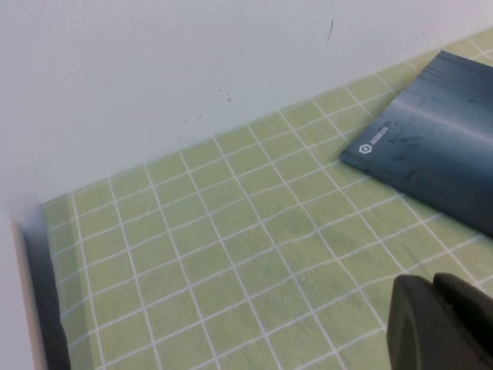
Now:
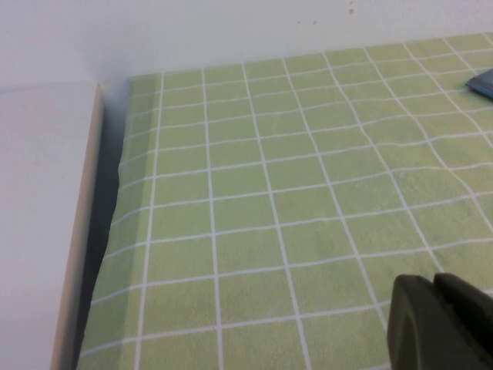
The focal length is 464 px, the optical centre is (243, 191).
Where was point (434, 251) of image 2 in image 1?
[339, 352]
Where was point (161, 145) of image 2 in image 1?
[93, 288]
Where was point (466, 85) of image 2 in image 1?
[339, 158]
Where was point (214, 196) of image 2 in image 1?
[155, 338]
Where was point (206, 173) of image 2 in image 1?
[142, 313]
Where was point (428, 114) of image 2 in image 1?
[313, 198]
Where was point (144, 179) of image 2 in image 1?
[88, 334]
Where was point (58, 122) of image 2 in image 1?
out of view
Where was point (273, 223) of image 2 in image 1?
[211, 356]
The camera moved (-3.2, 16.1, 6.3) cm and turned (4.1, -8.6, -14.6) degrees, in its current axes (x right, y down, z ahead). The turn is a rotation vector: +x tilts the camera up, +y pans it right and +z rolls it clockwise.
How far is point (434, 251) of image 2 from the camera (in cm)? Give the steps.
Match in image 1: (339, 352)
Lens distortion: small
With the camera's turn undone = (339, 352) rotated by (-4.1, 8.6, 14.6) degrees = (366, 427)
Parallax in y = 427 - 251 = 176 px
Pixels from centre = 427 - 191 = 236 px
Depth = (focal length × move down - pixels from centre × move ahead) / parallax = (464 × 16.1 - 236 × 6.3) / 176 = (7470.4 - 1486.8) / 176 = 5983.6 / 176 = 34.0 cm
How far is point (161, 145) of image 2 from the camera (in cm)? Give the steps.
Match in image 1: (93, 288)
Lens distortion: small
With the camera's turn undone = (93, 288) rotated by (-4.1, 8.6, 14.6) degrees = (142, 287)
Parallax in y = 287 - 145 = 142 px
Pixels from centre = 287 - 191 = 96 px
Depth = (focal length × move down - pixels from centre × move ahead) / parallax = (464 × 16.1 - 96 × 6.3) / 142 = (7470.4 - 604.8) / 142 = 6865.6 / 142 = 48.3 cm
